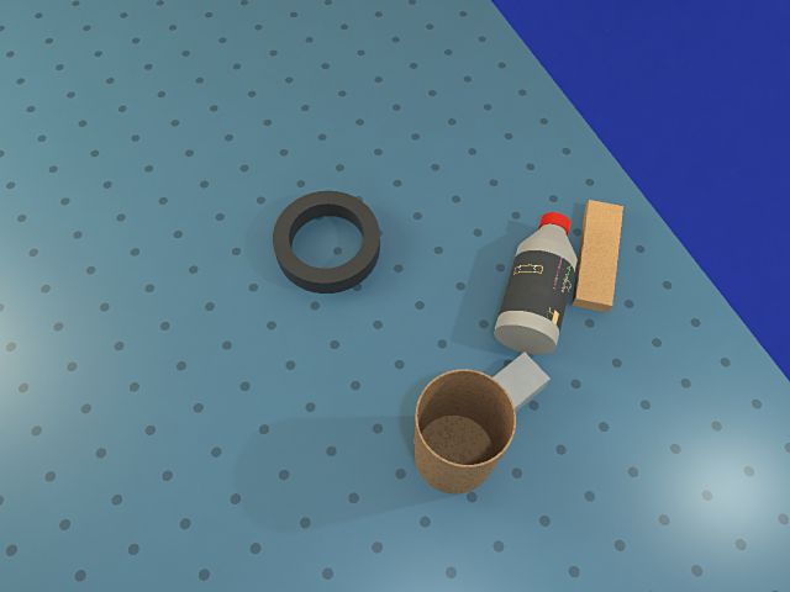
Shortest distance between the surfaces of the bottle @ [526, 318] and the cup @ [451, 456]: 0.08 m
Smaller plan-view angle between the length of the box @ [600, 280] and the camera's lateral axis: 77°
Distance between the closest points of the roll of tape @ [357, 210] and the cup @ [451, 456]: 0.16 m
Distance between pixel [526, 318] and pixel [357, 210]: 0.21 m
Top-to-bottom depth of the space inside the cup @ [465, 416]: 0.11 m
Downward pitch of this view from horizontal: 64°
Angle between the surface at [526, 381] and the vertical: 90°
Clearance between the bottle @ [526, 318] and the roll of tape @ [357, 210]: 0.13 m
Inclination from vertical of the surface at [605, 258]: 90°
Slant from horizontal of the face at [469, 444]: 0°
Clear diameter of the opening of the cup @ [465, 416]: 0.07 m
